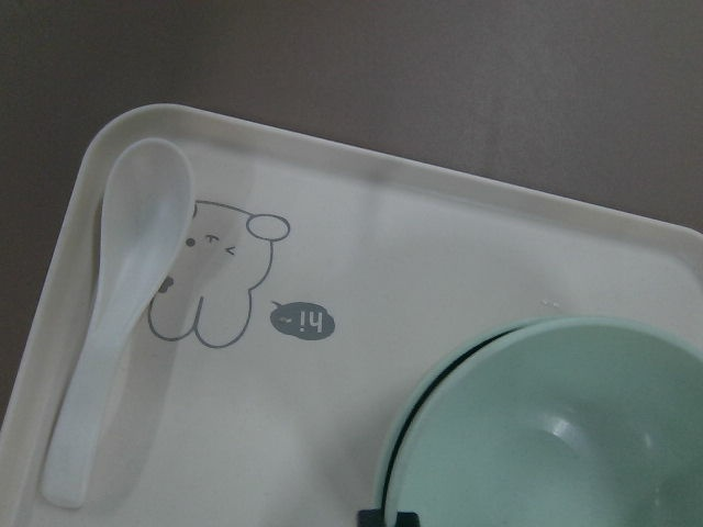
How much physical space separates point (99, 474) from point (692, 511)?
226 millimetres

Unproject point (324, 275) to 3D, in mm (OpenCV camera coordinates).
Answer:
(-12, 4, 232)

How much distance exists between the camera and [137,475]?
20.9 centimetres

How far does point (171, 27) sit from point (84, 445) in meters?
0.19

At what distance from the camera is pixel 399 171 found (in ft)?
0.79

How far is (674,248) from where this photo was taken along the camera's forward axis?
0.834 ft

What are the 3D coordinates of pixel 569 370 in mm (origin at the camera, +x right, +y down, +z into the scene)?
(81, 39, 190)

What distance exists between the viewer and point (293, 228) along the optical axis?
23.3 cm

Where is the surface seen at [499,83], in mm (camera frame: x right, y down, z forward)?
(75, -93, 260)

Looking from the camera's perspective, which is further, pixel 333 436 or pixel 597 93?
pixel 597 93

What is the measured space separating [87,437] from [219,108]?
151 millimetres

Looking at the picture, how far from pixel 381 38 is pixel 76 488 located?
9.45 inches

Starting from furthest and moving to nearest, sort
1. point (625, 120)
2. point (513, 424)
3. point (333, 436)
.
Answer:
point (625, 120), point (333, 436), point (513, 424)

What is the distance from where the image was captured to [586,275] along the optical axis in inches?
9.77

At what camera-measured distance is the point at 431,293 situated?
0.24m

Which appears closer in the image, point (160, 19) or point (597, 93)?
point (160, 19)

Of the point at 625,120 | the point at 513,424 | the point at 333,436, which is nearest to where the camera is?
the point at 513,424

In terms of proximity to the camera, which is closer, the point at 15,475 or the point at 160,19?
the point at 15,475

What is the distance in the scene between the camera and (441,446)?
0.624ft

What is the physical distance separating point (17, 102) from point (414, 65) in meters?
0.18

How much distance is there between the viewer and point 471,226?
24.4 centimetres

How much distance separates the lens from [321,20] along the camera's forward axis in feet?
0.83

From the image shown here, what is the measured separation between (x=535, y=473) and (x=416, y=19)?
0.22m
